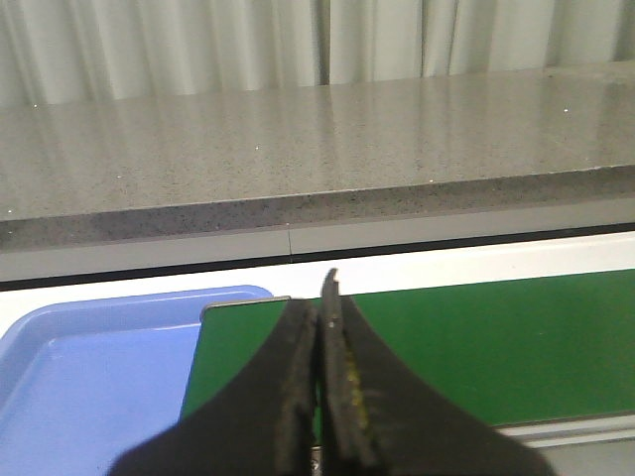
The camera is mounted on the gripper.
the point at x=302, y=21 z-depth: 1059 mm.
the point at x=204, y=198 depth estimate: 580 mm.
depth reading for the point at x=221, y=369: 365 mm.
